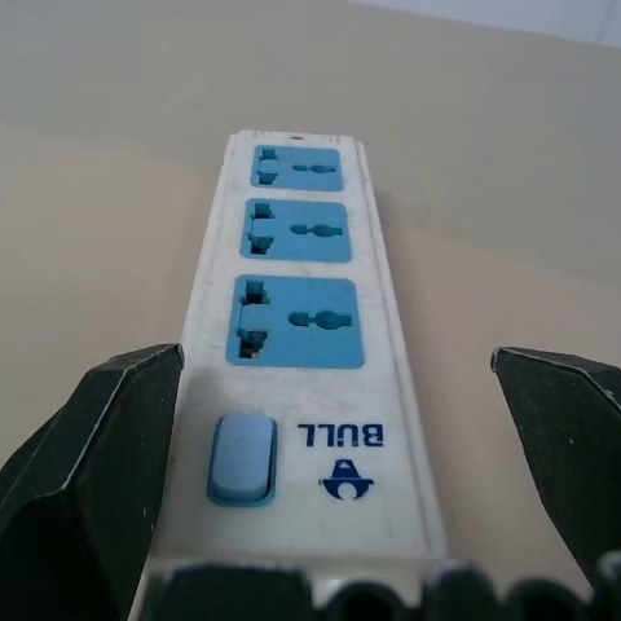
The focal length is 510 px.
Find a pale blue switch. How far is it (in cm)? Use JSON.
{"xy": [242, 468], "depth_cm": 9.2}
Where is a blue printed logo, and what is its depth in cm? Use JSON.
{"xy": [346, 472], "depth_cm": 9.7}
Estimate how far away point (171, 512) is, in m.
0.084
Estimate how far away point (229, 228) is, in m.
0.156
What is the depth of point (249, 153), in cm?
19.0
